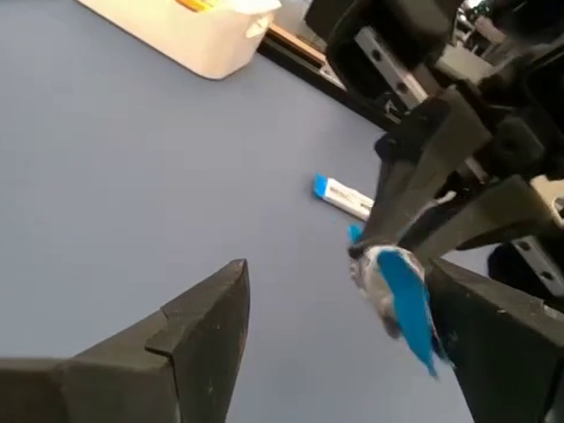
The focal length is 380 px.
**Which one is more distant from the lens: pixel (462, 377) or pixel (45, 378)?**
pixel (462, 377)

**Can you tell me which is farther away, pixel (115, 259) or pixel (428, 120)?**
pixel (115, 259)

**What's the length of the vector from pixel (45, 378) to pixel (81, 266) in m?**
~0.184 meters

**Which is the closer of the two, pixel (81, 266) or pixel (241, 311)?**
pixel (241, 311)

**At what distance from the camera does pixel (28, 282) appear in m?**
~0.183 meters

